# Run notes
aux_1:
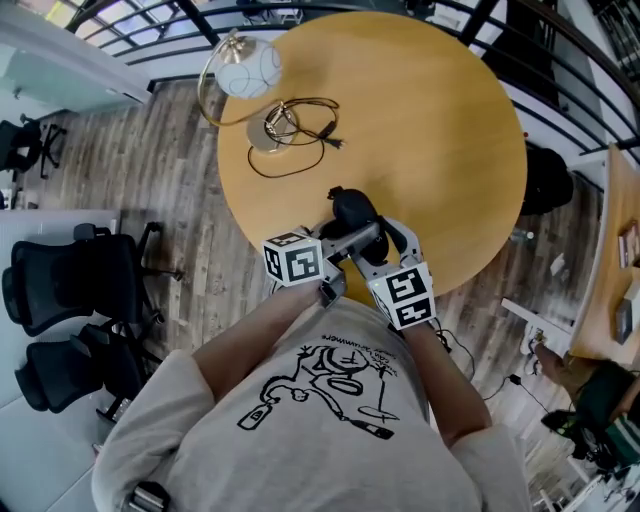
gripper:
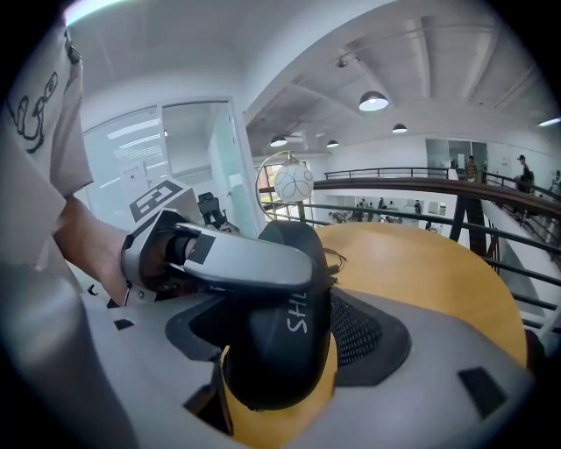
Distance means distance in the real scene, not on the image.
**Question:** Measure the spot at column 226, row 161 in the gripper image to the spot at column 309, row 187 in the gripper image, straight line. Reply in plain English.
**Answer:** About 2.36 m, straight-line.

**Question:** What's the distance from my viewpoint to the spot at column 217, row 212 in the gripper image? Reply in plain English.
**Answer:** The spot at column 217, row 212 in the gripper image sits about 3.04 m away.

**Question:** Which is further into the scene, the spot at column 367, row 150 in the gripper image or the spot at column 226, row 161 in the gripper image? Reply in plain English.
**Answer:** That's the spot at column 367, row 150 in the gripper image.

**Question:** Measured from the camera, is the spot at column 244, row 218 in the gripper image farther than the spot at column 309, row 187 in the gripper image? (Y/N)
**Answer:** Y

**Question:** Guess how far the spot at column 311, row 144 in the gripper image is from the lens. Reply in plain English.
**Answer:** Roughly 4.58 m.

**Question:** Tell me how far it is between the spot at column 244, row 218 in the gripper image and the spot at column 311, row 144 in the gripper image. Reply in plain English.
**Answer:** roughly 4.13 m

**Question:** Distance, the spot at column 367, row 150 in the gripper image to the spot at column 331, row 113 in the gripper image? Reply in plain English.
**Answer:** Roughly 2.09 m.

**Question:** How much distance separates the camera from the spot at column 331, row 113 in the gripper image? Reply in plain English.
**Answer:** About 3.66 m from the camera.

